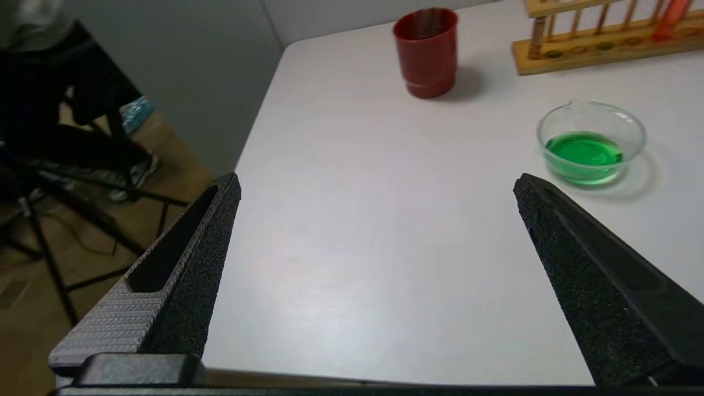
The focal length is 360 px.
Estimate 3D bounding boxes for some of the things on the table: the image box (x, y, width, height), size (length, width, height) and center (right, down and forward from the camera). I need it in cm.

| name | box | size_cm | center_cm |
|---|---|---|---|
| glass dish | [537, 101, 110, 84] | [8.8, 8.4, 3.6] | [23.6, -5.3, 35.8] |

